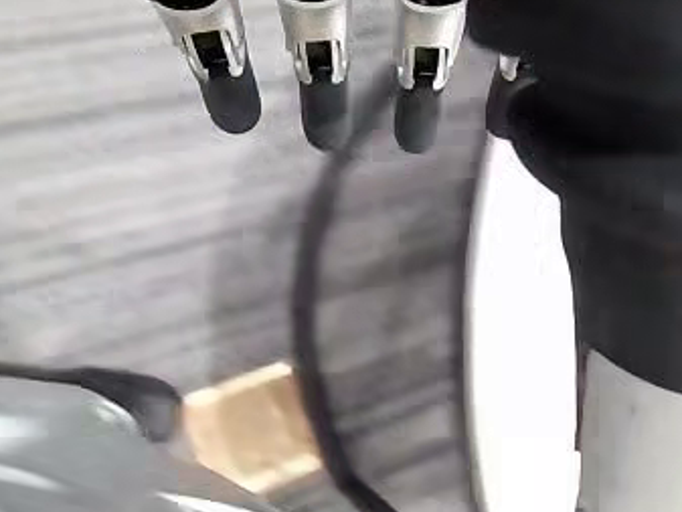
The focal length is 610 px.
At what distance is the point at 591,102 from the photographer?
59 mm

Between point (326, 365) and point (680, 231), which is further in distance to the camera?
point (326, 365)

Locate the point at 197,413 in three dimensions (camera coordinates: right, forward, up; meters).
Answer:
(-0.133, 0.574, -0.147)

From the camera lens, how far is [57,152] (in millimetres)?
567

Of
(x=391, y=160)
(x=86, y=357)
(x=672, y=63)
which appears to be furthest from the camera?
(x=391, y=160)

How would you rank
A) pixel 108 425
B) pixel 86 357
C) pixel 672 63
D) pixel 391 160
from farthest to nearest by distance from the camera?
1. pixel 391 160
2. pixel 86 357
3. pixel 108 425
4. pixel 672 63

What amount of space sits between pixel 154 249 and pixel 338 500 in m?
0.302

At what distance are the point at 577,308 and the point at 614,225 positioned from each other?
18 millimetres

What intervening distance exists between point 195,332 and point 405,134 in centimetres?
43.3

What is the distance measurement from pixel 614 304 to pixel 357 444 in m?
0.569

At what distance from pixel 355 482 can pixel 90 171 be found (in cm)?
38.6

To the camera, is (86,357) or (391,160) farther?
(391,160)

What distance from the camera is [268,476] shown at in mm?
583

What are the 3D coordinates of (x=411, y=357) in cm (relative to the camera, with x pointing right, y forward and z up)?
(7.5, 63.3, -10.7)

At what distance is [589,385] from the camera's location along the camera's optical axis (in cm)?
7.9

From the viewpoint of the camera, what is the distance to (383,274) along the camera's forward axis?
0.632 m

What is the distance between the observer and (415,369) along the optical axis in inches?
24.94

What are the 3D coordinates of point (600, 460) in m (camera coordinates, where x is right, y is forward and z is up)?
(0.036, 0.081, -0.028)

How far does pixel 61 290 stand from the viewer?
21.91 inches

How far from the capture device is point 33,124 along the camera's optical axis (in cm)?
56.5

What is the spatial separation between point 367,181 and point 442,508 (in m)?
0.355

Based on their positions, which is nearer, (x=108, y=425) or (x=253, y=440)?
(x=108, y=425)

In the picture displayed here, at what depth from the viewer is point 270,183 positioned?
0.613m
